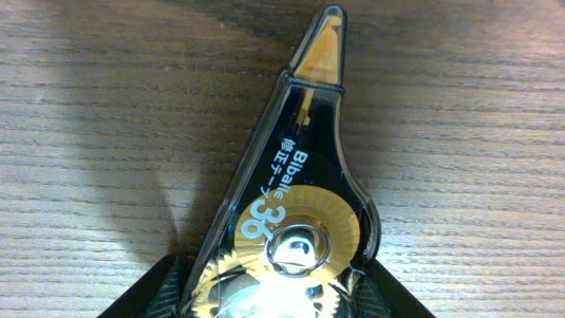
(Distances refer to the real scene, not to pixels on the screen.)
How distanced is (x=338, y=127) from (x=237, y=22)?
0.095 feet

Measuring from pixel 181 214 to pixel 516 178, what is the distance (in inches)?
3.41

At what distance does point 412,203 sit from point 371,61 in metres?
0.040

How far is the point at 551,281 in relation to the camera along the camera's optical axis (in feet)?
0.358

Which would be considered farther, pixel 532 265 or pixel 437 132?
pixel 532 265

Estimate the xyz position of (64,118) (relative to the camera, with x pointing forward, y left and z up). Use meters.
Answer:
(0.073, 0.048, 0.009)

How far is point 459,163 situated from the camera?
0.284 feet

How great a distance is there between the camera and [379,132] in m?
0.081

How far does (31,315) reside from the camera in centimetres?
9.9

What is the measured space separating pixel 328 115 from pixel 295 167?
0.48 inches

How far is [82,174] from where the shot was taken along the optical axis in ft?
0.261

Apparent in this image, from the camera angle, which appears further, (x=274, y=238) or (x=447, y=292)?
(x=447, y=292)

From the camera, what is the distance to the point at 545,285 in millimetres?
110

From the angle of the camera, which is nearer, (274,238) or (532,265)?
(274,238)

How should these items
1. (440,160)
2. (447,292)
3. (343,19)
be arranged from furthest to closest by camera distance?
(447,292)
(440,160)
(343,19)

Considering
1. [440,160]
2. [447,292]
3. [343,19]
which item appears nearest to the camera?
[343,19]

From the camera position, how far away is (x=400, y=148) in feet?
0.273

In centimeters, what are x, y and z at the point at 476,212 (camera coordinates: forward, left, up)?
(9.4, -5.2, -1.4)

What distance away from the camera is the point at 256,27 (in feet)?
0.223

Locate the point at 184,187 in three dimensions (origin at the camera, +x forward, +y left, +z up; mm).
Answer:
(83, 24, -7)

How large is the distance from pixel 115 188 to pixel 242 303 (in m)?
0.041

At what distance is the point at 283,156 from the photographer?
6.8 cm

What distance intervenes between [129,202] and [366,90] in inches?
2.47
